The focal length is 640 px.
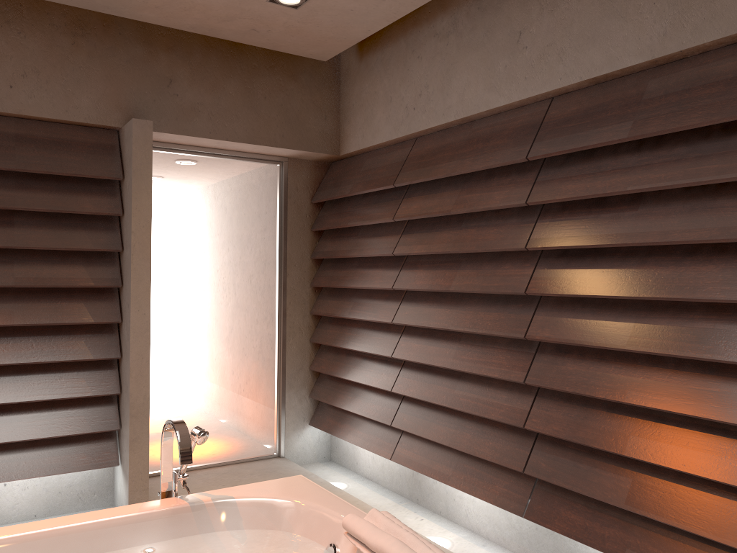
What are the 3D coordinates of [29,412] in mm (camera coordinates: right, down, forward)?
(-1701, 682, 3206)

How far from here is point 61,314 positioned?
10.6ft

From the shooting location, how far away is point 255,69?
3.86 meters

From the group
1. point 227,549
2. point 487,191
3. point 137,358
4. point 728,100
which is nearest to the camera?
point 227,549

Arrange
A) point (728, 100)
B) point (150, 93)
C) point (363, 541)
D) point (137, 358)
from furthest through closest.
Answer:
point (150, 93), point (137, 358), point (728, 100), point (363, 541)

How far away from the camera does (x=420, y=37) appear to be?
3455 mm

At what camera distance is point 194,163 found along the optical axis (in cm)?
395

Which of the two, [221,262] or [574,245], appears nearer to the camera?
[574,245]

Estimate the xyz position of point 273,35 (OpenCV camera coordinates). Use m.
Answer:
(-0.51, -1.30, 3.43)

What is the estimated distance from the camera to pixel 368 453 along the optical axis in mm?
4032

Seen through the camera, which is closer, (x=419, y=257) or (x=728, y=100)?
(x=728, y=100)

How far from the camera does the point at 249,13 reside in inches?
124

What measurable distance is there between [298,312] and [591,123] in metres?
2.41

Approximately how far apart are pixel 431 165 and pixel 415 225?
14.1 inches

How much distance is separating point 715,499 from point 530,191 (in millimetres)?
1336

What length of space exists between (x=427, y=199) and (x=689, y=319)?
152 centimetres

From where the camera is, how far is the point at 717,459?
2039 millimetres

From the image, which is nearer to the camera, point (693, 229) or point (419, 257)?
point (693, 229)

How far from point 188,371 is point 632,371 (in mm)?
2633

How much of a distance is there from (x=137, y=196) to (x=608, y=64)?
2284 mm

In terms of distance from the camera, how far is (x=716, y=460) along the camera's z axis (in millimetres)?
2039

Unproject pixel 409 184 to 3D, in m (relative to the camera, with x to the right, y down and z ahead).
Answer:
(0.23, -0.52, 3.59)

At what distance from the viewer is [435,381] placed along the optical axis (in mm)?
3278
